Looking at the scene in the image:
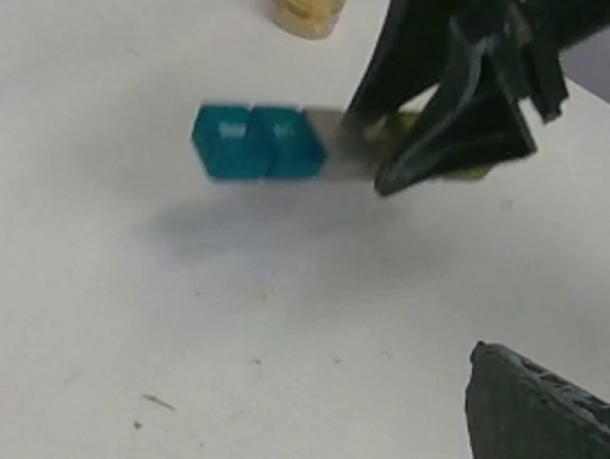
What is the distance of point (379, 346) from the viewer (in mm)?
459

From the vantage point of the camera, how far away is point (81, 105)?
50.9 cm

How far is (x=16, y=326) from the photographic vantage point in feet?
1.272

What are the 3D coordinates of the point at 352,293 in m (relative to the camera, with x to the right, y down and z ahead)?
(0.025, 0.035, 0.479)

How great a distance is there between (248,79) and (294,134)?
166 millimetres

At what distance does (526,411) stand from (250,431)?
0.942 feet

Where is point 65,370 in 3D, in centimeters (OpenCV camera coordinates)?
(-10.7, 6.3, 38.1)

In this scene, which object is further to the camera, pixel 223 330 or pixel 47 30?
pixel 47 30

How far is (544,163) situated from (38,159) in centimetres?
35.4

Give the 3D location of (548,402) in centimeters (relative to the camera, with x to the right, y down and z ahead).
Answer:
(3.1, 2.2, 11.5)

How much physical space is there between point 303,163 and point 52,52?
20.5 cm

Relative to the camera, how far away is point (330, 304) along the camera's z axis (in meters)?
0.468

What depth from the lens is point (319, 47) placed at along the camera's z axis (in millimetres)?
641

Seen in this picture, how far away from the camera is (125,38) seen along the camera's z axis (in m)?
0.571

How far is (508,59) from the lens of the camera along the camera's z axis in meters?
0.380

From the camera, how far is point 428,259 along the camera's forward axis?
0.520 metres

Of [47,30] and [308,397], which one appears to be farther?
[47,30]

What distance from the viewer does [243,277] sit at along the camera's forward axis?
0.459m

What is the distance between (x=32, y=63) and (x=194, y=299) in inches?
7.63

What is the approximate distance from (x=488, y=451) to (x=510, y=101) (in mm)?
294
